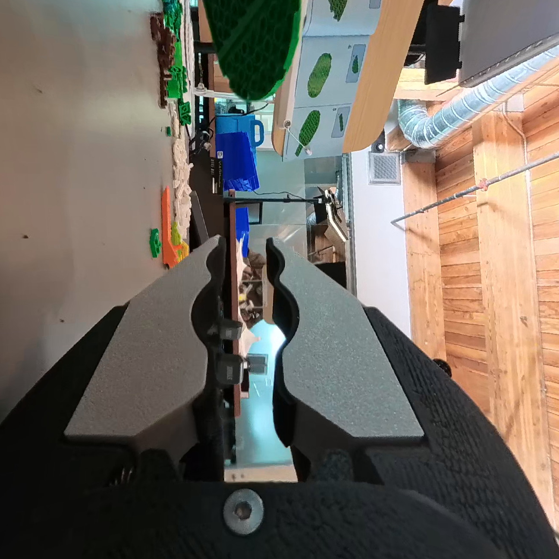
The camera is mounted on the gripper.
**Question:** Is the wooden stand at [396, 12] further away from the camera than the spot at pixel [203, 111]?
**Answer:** no

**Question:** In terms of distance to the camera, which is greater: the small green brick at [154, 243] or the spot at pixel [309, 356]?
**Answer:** the small green brick at [154, 243]

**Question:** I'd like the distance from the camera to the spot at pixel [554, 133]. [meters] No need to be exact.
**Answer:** approx. 2.97m

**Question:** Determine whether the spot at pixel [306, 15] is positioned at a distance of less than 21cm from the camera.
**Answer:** no

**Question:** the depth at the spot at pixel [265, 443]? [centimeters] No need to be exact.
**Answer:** approx. 413cm

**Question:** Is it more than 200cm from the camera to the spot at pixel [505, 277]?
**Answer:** yes

